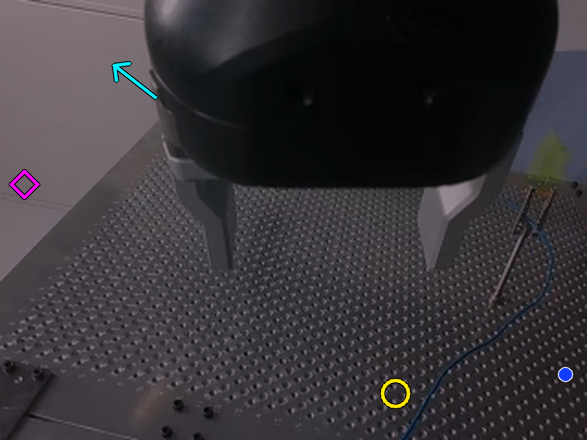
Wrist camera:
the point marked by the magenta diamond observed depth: 1.90 meters
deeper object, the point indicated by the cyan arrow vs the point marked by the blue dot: the point indicated by the cyan arrow
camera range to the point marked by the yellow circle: 0.59 meters
